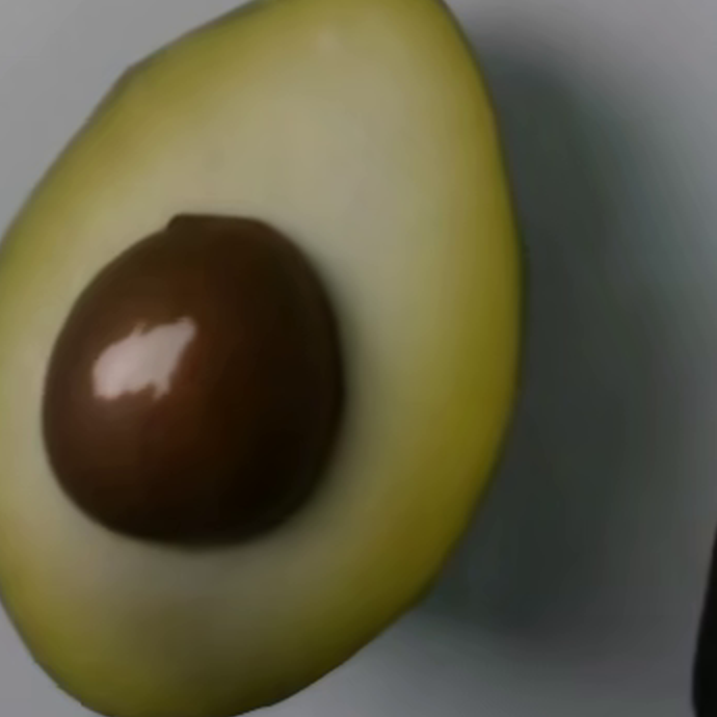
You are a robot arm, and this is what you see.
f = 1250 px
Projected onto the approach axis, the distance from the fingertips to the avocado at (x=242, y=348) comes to 0.017 m.
